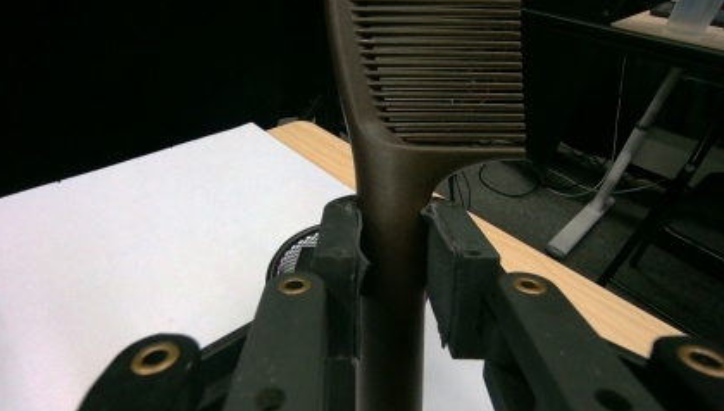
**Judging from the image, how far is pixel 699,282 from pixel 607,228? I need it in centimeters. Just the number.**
31.1

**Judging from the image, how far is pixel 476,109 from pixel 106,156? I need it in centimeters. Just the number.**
92.4

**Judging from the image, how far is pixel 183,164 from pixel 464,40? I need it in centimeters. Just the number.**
44.2

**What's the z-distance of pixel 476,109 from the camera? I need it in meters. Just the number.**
0.082

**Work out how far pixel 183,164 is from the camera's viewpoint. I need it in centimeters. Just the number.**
45.3

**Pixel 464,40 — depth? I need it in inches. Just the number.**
3.2

